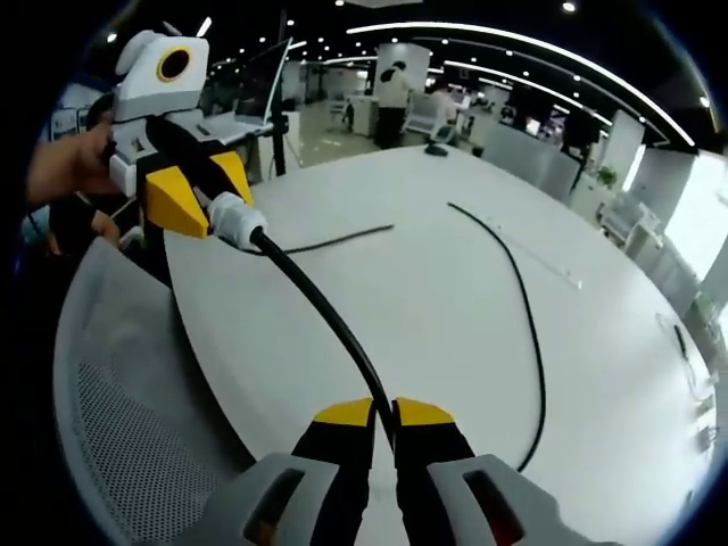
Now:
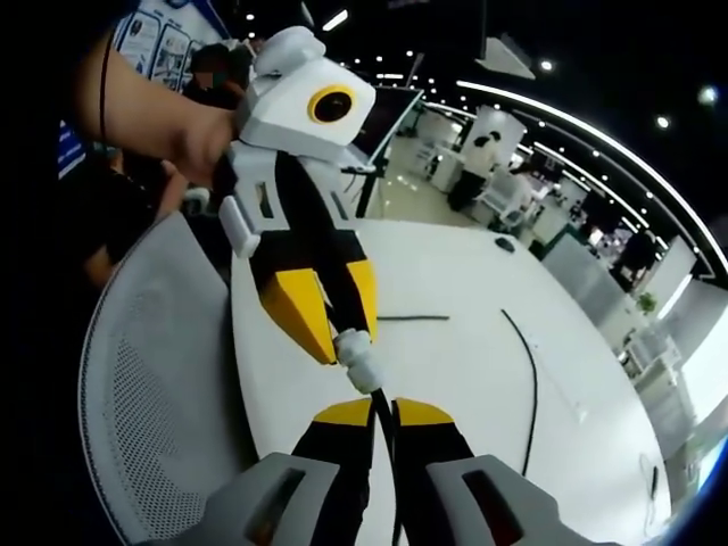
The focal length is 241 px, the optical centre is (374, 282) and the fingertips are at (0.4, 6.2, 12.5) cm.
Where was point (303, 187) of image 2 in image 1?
[167, 127]
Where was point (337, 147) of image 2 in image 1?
[191, 93]
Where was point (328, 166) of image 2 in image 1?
[190, 112]
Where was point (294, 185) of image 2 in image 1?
[159, 128]
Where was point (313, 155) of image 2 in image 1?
[175, 108]
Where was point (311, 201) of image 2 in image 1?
[173, 132]
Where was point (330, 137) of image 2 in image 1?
[183, 87]
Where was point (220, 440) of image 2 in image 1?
[196, 430]
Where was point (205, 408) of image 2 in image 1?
[173, 403]
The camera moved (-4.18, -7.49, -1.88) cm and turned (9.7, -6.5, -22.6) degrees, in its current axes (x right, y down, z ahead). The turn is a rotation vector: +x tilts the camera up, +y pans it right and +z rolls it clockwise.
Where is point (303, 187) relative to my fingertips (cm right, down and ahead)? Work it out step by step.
Match in image 1: (167, 127)
Lens distortion: too large to triangulate
Depth by eye: about 14.0 cm
Right of the camera: about -4.6 cm
Down from the camera: about -6.1 cm
Offset = (right, down, depth) - fingertips = (-4.6, -6.1, 14.0) - (0.4, 6.2, 12.5) = (-5.0, -12.3, 1.5) cm
Between the fingers? no
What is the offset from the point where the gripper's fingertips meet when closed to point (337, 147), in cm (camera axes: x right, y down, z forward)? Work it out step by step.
Match in image 1: (191, 93)
Lens distortion: too large to triangulate
Depth by eye: about 14.3 cm
Right of the camera: about -2.5 cm
Down from the camera: about -9.1 cm
Offset = (right, down, depth) - fingertips = (-2.5, -9.1, 14.3) - (0.4, 6.2, 12.5) = (-2.9, -15.3, 1.8) cm
Between the fingers? no
